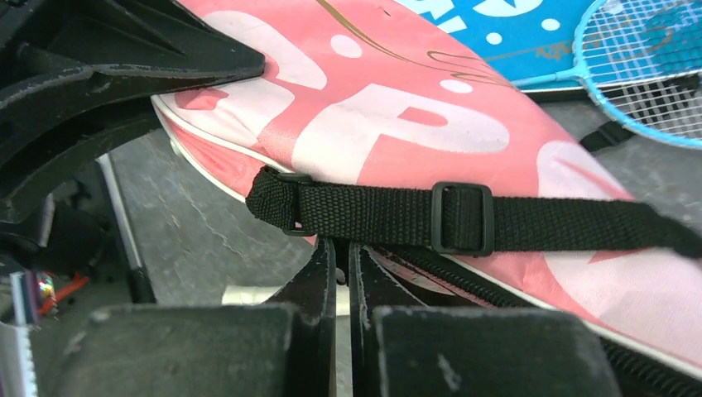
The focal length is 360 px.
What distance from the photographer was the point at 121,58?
0.462 ft

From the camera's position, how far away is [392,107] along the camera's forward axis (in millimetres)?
173

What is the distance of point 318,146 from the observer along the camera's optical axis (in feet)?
0.479

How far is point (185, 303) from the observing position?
0.329 m

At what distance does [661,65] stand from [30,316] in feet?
2.111

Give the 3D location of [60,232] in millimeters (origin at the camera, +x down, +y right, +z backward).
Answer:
(28, -246, -302)

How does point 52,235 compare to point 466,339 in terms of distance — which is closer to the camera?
point 466,339

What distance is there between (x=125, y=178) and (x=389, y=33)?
32.6 centimetres

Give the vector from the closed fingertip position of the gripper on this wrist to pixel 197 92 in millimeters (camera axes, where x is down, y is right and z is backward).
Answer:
(-66, -67, -12)

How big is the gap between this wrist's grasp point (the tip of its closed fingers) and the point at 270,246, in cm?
20.4

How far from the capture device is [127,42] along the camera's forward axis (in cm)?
14.6

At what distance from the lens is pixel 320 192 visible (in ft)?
0.424

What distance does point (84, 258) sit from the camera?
328mm

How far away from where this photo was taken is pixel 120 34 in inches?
5.76

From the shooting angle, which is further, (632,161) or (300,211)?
(632,161)

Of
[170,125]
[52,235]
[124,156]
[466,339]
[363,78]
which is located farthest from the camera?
[124,156]

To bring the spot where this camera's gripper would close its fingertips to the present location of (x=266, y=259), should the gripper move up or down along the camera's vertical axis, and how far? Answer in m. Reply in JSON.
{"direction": "down", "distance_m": 0.039}

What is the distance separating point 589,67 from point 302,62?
300mm

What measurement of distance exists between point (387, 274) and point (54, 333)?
0.381m

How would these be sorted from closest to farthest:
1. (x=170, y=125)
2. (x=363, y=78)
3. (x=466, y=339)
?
(x=466, y=339) → (x=170, y=125) → (x=363, y=78)

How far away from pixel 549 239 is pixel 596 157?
0.853 feet

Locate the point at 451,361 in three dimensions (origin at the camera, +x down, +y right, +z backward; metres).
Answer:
(0.014, 0.009, -0.031)

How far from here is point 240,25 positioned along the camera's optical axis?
197 mm

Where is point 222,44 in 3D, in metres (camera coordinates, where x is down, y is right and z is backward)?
(-0.076, -0.062, -0.173)

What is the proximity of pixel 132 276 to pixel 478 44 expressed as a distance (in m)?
0.422

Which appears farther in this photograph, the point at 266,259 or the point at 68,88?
the point at 266,259

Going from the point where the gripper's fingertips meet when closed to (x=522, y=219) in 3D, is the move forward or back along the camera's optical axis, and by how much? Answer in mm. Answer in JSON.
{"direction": "back", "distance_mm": 23}
